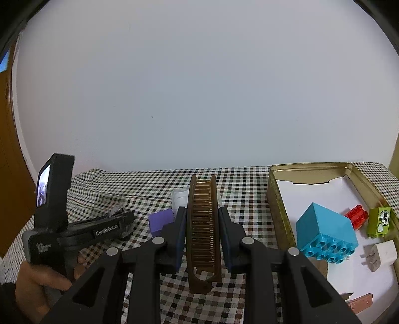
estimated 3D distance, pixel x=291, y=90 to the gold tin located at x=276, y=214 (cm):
24.0
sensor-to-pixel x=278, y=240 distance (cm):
15.3
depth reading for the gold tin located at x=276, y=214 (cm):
16.7
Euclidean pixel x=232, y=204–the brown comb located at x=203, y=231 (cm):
13.8
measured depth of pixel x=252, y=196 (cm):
24.5
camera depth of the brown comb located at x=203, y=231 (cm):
10.4
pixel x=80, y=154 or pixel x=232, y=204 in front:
pixel x=232, y=204
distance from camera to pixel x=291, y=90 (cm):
23.4
